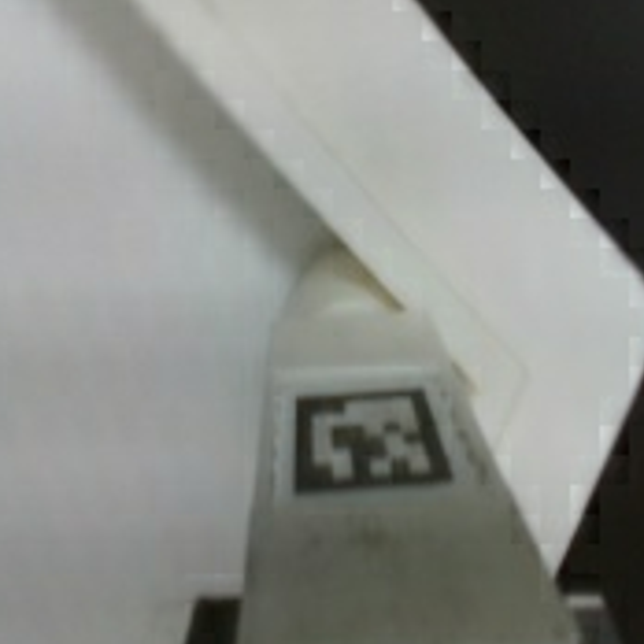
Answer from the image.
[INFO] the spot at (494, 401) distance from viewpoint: 11.7 cm.
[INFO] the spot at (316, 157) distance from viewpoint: 10.9 cm.
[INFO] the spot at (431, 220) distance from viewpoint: 11.1 cm.
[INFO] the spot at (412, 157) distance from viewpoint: 10.9 cm.
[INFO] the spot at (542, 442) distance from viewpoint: 11.8 cm.
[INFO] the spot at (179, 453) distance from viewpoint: 14.7 cm.
